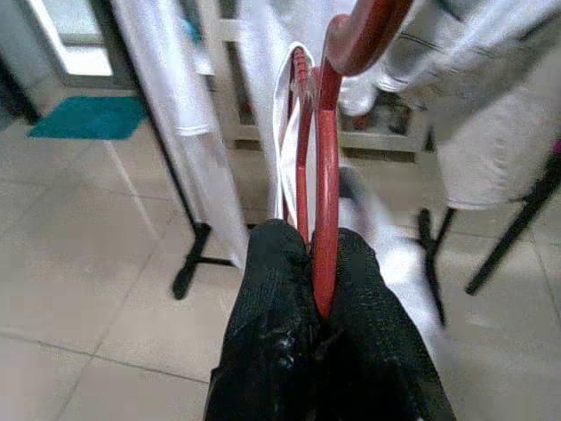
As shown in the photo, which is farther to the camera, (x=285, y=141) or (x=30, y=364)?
(x=30, y=364)

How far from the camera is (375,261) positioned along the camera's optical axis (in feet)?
0.257

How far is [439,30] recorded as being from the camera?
22.59 inches

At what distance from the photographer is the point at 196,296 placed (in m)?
0.950

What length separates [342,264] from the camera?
7.2 cm

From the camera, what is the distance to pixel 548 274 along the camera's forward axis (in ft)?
3.068

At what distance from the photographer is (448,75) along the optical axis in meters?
0.456

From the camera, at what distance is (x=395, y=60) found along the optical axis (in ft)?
1.783

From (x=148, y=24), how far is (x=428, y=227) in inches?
32.38

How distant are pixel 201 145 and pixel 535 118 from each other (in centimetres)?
50.4

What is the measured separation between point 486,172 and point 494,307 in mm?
481

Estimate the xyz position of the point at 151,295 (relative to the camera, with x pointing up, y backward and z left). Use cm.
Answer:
(-22.5, -96.6, 34.4)

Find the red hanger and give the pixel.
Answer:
(320, 174)

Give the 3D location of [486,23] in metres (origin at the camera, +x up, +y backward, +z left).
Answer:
(0.217, -0.418, -0.239)

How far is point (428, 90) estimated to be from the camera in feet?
1.860

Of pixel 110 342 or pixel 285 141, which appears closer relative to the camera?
pixel 285 141

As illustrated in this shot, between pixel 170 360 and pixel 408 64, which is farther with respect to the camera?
pixel 170 360

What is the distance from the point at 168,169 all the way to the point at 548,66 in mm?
739
